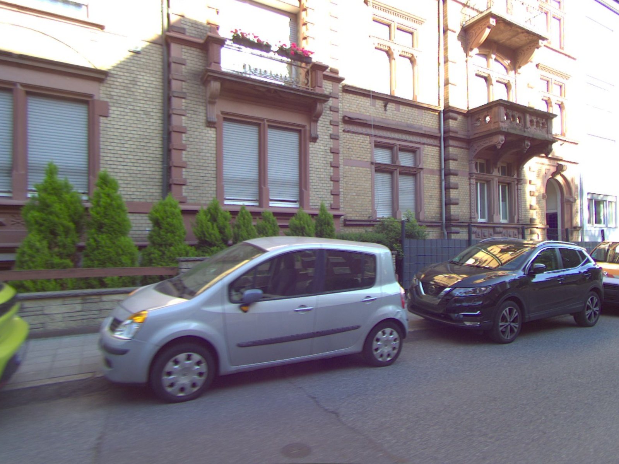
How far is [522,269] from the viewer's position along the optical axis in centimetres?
635

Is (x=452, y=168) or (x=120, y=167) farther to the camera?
(x=452, y=168)

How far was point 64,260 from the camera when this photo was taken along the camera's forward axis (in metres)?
6.74

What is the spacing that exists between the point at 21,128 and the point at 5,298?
5624 millimetres

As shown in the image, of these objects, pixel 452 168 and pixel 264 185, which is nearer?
pixel 264 185

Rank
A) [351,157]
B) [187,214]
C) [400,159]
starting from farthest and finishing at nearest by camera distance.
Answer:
[400,159]
[351,157]
[187,214]

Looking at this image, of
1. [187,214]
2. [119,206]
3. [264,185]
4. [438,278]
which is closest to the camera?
[438,278]

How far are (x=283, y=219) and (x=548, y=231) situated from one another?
1450cm

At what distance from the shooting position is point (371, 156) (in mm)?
11762

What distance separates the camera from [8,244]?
7.49 meters

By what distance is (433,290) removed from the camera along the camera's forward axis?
20.6 ft

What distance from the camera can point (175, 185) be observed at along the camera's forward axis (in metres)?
8.81

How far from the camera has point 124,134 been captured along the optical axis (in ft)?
28.2

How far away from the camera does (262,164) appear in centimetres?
986

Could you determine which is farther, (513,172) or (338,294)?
(513,172)

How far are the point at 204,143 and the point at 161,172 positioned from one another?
1187 mm

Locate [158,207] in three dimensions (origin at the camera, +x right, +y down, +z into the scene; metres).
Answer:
(-3.00, -0.48, 7.70)

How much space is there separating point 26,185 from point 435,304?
8.16 m

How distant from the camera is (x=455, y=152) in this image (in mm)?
13312

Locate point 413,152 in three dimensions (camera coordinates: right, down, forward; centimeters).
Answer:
(355, -260, 1287)

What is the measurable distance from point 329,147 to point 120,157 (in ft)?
17.4

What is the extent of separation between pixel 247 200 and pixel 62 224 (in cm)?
413

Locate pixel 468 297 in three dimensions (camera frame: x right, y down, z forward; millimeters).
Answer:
(2497, 995, 5889)
